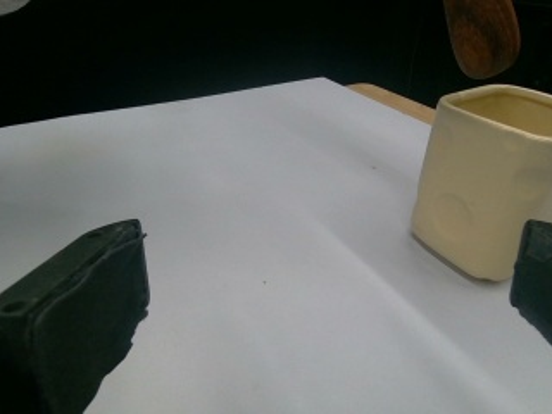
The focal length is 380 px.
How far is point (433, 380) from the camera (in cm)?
19.8
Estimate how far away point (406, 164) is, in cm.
40.0
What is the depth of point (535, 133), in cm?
26.1
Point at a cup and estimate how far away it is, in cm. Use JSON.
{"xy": [518, 138], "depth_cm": 19.7}
